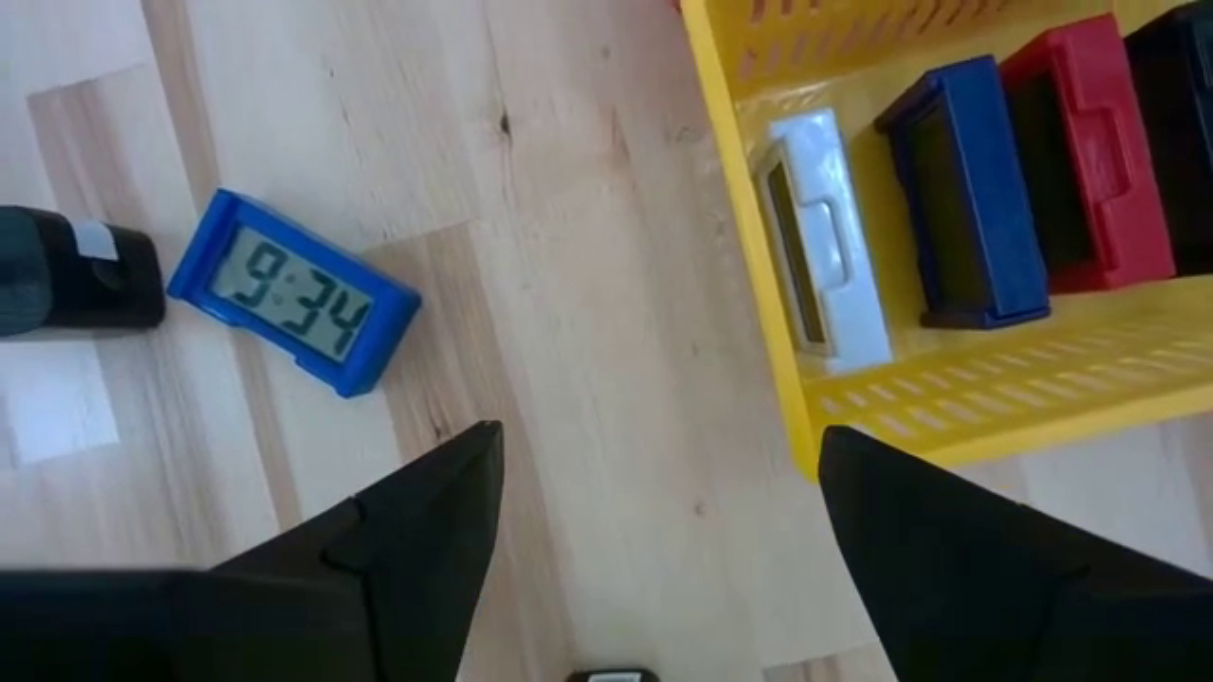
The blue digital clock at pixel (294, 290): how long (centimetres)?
~6.4 cm

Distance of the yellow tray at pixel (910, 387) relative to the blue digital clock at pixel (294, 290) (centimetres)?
~17.3 cm

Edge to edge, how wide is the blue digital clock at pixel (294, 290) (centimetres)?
~3.3 cm

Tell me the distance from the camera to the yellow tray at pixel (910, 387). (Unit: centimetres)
~16.4 cm

